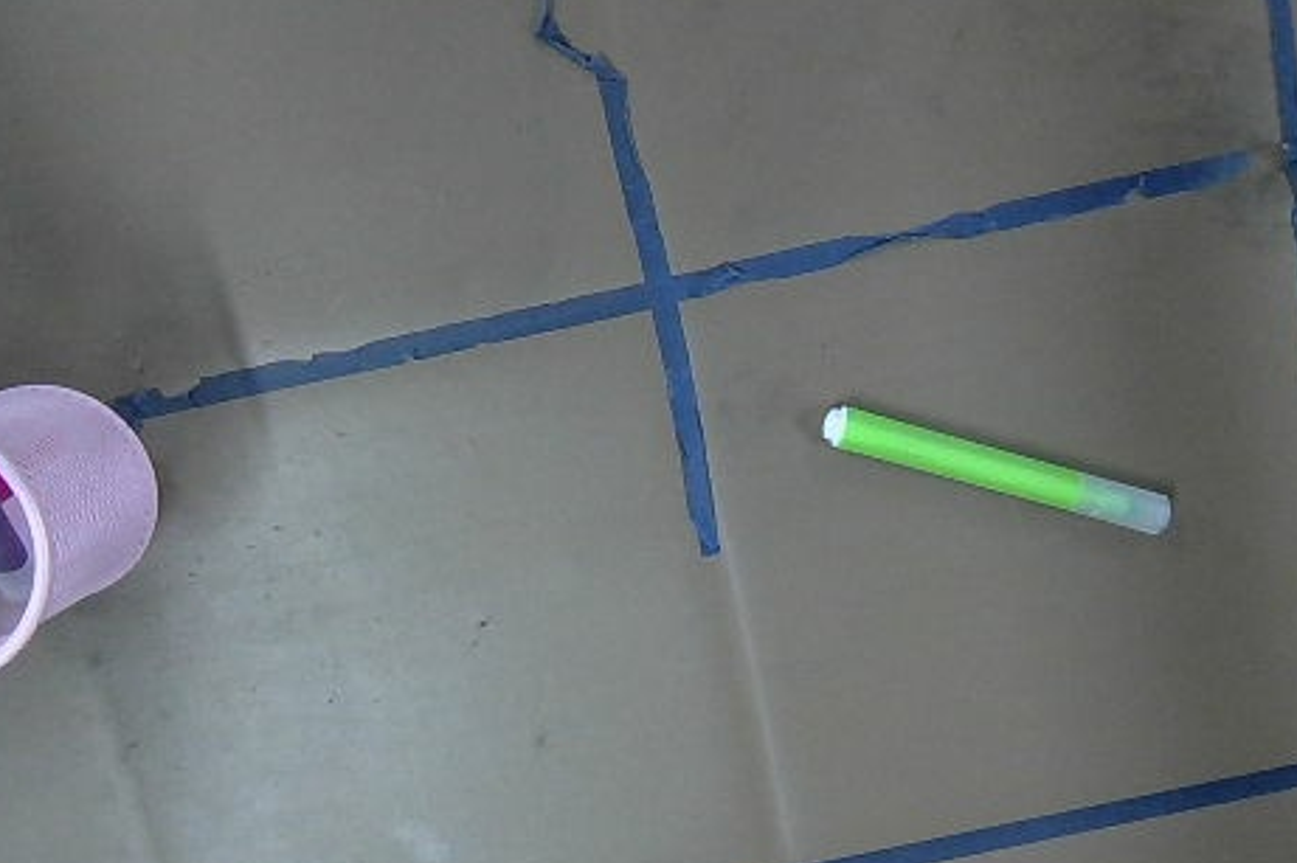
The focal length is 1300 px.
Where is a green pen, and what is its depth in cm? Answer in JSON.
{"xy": [862, 434], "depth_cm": 48.1}
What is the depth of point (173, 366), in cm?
48.4
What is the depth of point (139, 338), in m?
0.483
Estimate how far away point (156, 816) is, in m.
0.514
